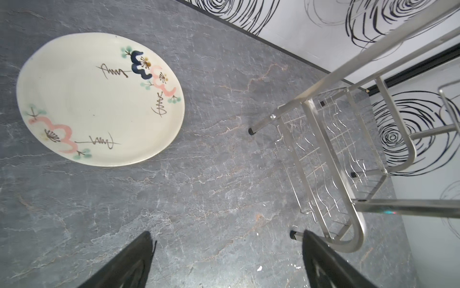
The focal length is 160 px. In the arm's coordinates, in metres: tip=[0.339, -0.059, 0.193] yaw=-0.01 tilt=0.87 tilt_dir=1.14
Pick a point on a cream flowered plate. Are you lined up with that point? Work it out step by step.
Cream flowered plate: pixel (101, 104)
Going straight down, the gripper lands at: (175, 215)
Offset right in the picture ≈ -0.122 m
Offset up in the picture ≈ 0.150 m
Picture right, in the arm's axes = (cos(yaw), sin(yaw)) = (cos(-0.01), sin(-0.01)) = (1.000, -0.010)
Picture up, in the arm's axes = (-sin(yaw), cos(yaw)) = (0.010, 1.000)
Move = offset right × picture right + offset up × picture up = -0.122 × (1.000, -0.010) + 0.150 × (0.010, 1.000) = (-0.120, 0.151) m
Goal = tip + move = (0.339, -0.059) + (-0.120, 0.151) = (0.219, 0.092) m
Length of the move = √((-0.120)² + 0.151²) = 0.193 m
Lined up (within 0.02 m)? 0.193 ≥ 0.02, so no
